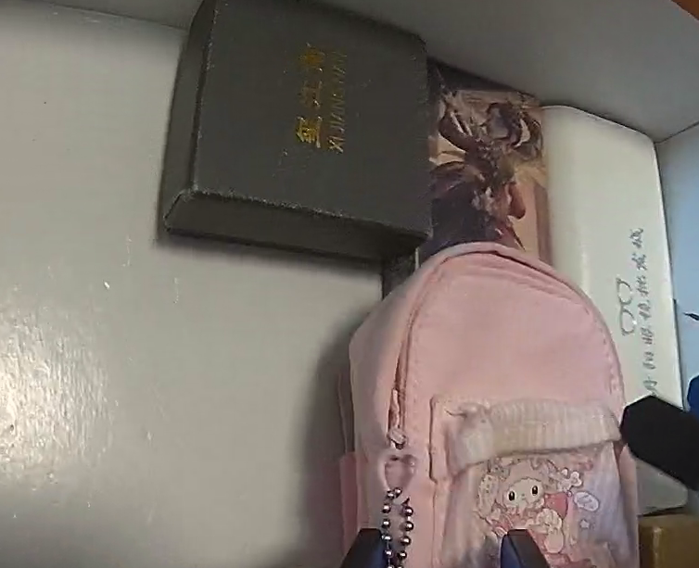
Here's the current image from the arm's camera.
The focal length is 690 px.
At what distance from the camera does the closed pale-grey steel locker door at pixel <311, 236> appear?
I can't answer that: there isn't a closed pale-grey steel locker door in the photo.
Guess how far point <413, 526> is from the lens.
14.4 cm
Estimate how far from the lens the small pink backpack at pixel <498, 405> is.
16.5 cm
Do you see a grey case anywhere? True or false?
True
